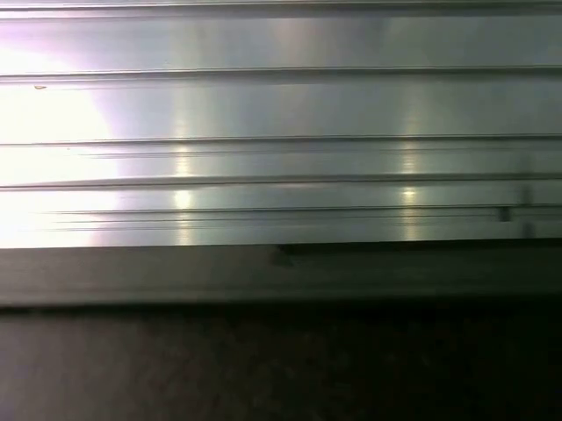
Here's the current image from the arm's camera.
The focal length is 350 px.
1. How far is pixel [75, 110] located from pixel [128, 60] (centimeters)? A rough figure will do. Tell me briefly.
The straight-line distance between pixel [75, 110] and pixel [128, 60] is 4 cm.
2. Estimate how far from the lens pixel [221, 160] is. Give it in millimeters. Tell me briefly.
The depth of pixel [221, 160] is 219 mm.
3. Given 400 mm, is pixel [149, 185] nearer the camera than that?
Yes
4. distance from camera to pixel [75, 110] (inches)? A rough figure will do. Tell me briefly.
The estimated depth of pixel [75, 110] from the camera is 8 in.
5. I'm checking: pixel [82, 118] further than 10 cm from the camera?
Yes
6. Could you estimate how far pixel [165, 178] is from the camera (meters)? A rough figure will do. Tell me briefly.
The range from the camera to pixel [165, 178] is 0.22 m.
